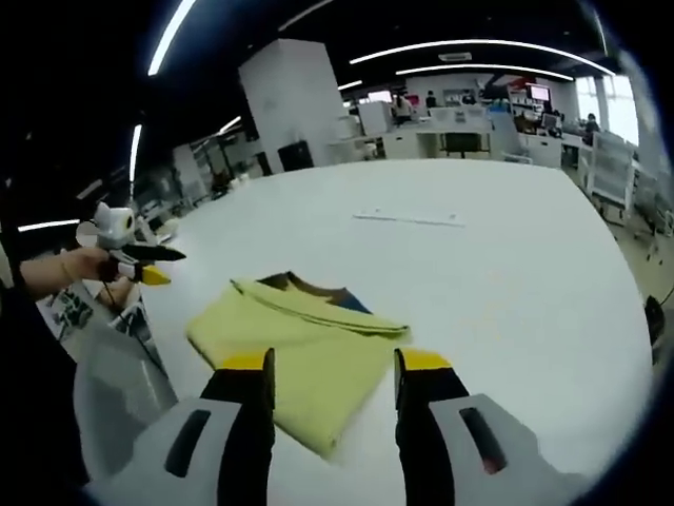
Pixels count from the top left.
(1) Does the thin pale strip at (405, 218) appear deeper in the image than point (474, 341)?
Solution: Yes.
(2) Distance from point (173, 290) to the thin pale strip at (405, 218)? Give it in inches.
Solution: ~26.7 in.
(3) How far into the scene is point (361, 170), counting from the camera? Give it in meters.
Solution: ~0.990 m.
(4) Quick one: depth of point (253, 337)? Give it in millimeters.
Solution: ~318 mm.
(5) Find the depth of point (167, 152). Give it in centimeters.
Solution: ~395.9 cm.
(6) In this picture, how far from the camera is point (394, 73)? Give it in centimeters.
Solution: ~467.8 cm.
